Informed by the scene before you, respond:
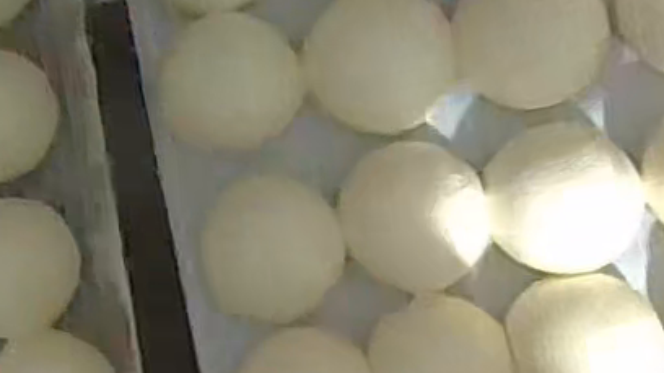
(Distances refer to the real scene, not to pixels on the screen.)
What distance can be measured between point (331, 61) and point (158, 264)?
0.573 feet

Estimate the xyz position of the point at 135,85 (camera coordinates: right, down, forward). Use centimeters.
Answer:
(-13.0, -6.7, 65.5)

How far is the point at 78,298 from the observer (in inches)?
25.31

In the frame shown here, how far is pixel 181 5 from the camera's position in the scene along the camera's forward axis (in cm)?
62.8

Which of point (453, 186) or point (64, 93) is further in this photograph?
point (64, 93)

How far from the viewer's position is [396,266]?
0.60 metres

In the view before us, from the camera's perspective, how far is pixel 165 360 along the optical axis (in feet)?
2.13

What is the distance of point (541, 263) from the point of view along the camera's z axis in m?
0.61

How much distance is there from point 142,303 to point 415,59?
23.7 centimetres

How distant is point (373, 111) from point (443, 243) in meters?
0.10

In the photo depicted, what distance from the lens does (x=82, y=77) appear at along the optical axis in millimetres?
655

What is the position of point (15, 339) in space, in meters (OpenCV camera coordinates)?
(-0.203, 0.098, 0.627)

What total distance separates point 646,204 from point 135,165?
32.3 cm

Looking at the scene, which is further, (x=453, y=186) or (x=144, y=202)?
(x=144, y=202)

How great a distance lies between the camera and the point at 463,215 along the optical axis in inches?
23.11

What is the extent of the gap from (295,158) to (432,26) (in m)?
0.12

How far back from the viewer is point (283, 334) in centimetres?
60.3

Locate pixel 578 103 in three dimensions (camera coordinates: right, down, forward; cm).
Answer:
(15.3, -5.1, 62.3)

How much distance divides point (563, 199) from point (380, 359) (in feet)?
0.48

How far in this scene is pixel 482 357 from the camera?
60.1 centimetres
